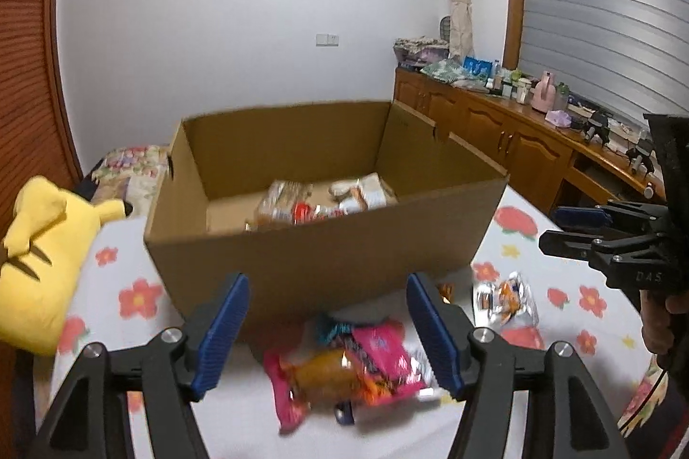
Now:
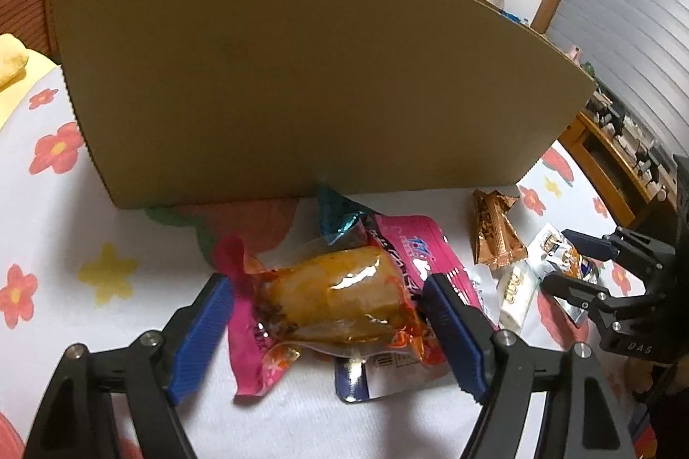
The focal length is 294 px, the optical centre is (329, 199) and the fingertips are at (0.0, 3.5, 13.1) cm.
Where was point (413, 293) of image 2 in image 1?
[374, 371]
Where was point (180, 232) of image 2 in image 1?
[239, 346]
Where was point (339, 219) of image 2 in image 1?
[328, 332]
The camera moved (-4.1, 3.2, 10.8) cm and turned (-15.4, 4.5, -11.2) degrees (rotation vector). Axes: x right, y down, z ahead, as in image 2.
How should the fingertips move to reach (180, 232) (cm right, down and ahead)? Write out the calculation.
Match in image 1: (239, 346)
Lens distortion: too large to triangulate
Estimated depth ≈ 12.9 cm
Right of the camera ≈ -7.3 cm
Down from the camera ≈ 1.6 cm
From the fingertips = (right, down, depth) − fingertips = (-7.3, 1.6, 12.9) − (0.0, 3.5, 13.1) = (-7.3, -1.9, -0.2) cm
Is that point where the fingertips would close? no
